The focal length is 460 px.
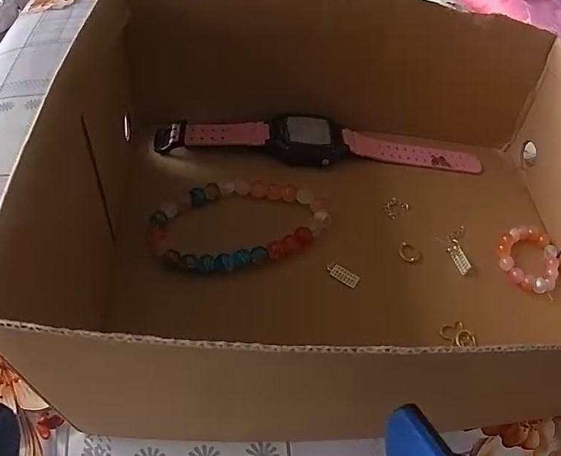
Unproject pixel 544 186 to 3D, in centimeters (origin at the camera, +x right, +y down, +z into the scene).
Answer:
(19.0, -3.5, 28.6)

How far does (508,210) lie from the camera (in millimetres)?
292

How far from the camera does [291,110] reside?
0.308m

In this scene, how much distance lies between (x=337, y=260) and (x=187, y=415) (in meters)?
0.134

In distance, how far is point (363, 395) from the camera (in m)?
0.127

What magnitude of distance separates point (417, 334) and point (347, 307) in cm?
4.0

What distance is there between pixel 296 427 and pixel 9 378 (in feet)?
0.446

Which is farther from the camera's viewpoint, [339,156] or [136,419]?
[339,156]

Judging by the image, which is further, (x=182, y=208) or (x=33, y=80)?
(x=33, y=80)

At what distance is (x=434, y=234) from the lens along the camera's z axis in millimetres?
269

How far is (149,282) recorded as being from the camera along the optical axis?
22.4 centimetres

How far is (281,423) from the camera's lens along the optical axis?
0.150 m

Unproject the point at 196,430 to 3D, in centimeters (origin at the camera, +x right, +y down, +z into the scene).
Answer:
(-3.0, 7.6, 15.7)

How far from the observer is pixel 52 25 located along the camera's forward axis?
405 millimetres

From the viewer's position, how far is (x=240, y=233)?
0.821ft

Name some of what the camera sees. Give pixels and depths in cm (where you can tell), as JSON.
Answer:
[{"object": "open cardboard box", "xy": [241, 379], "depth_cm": 10.9}, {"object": "gold ring", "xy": [410, 253]}, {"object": "pink-strapped watch", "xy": [301, 140], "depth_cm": 28.7}, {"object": "small pink bead bracelet", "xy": [528, 259]}, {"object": "long multicoloured bead bracelet", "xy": [233, 255]}]

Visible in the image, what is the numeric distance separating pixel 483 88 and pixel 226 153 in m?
0.192

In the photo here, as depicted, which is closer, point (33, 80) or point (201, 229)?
point (201, 229)
